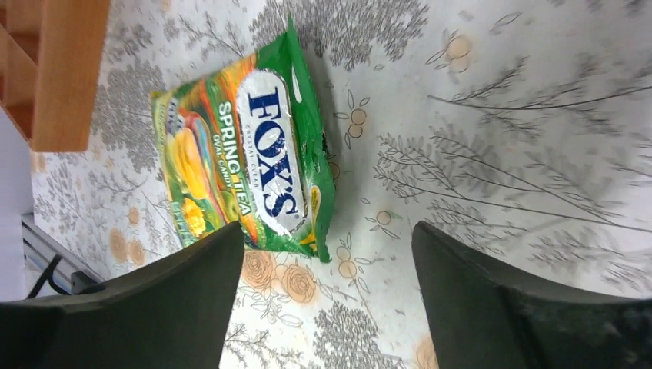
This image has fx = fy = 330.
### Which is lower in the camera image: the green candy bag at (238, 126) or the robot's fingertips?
The robot's fingertips are lower in the camera image.

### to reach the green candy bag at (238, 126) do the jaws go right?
No.

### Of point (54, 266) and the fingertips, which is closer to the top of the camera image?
The fingertips are nearer the top of the camera image than point (54, 266).

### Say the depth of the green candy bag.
20.3 centimeters or so.

